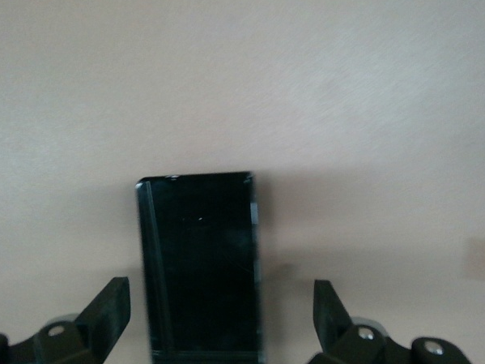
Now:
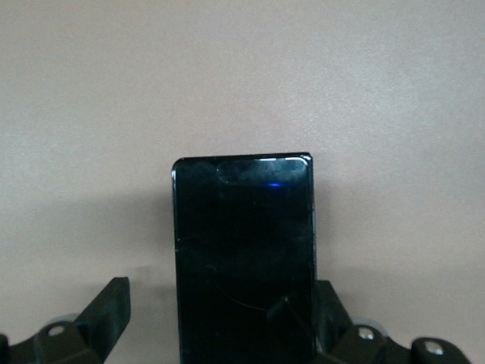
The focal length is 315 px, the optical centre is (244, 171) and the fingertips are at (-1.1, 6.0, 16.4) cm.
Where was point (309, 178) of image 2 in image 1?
[250, 194]
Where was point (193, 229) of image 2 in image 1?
[155, 238]
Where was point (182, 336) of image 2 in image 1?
[150, 326]
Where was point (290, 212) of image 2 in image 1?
[233, 223]
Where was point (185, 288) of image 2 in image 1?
[151, 286]
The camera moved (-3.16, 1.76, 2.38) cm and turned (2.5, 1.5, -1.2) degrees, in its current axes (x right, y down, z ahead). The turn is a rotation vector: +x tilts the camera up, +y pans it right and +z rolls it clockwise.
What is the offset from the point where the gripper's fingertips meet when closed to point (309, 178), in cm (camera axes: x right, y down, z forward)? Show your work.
In image 1: (250, 194)
Lens distortion: small
With the camera's turn undone = (250, 194) rotated by (-2.5, -1.5, 1.2) degrees = (241, 208)
Parallax in x = 241 - 309 = -68 px
Pixels from centre = 241 - 244 = -3 px
Depth = (focal length * move right - pixels from centre * move ahead) / parallax = (315 * (-3.16) - (-3) * 2.38) / (-68) = (-995.4 - (-7.14)) / (-68) = -988.26 / (-68) = 14.5 cm
Right of the camera = (x - centre x) * depth / focal length = (309 - 244) * 14.5 / 315 = 3.0 cm
Down from the camera = (y - centre y) * depth / focal length = (178 - 171) * 14.5 / 315 = 0.3 cm
Offset = (right, down, depth) - fingertips = (3.0, 0.3, 14.5) - (-1.1, 6.0, 16.4) = (4.1, -5.7, -1.9) cm
Is that point where the fingertips would close? no
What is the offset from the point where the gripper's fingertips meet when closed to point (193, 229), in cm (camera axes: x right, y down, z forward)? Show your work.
In image 1: (155, 238)
Lens distortion: small
With the camera's turn undone = (155, 238) rotated by (-2.5, -1.5, 1.2) degrees = (144, 251)
Parallax in x = 144 - 193 = -49 px
Pixels from centre = 144 - 244 = -100 px
Depth = (focal length * move right - pixels from centre * move ahead) / parallax = (315 * (-3.16) - (-100) * 2.38) / (-49) = (-995.4 - (-238)) / (-49) = -757.4 / (-49) = 15.5 cm
Right of the camera = (x - centre x) * depth / focal length = (193 - 244) * 15.5 / 315 = -2.5 cm
Down from the camera = (y - centre y) * depth / focal length = (229 - 171) * 15.5 / 315 = 2.9 cm
Offset = (right, down, depth) - fingertips = (-2.5, 2.9, 15.5) - (-1.1, 6.0, 16.4) = (-1.4, -3.1, -0.9) cm
Is that point where the fingertips would close? no
